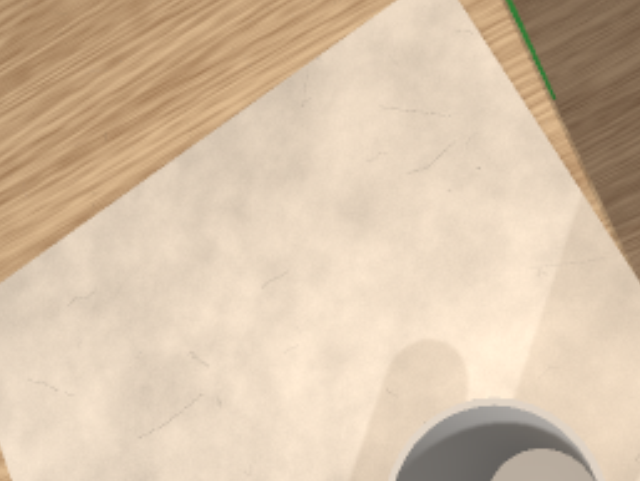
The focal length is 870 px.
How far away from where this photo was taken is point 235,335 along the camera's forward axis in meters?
0.49

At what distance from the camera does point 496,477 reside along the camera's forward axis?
403 millimetres

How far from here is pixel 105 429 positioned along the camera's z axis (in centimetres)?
51.3

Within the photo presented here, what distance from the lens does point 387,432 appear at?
438 mm

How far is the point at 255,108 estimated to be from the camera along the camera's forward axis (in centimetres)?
52.5

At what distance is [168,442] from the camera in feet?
1.62

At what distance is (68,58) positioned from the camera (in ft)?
1.96

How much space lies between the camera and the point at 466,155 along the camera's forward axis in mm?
458

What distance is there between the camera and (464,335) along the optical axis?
17.06 inches
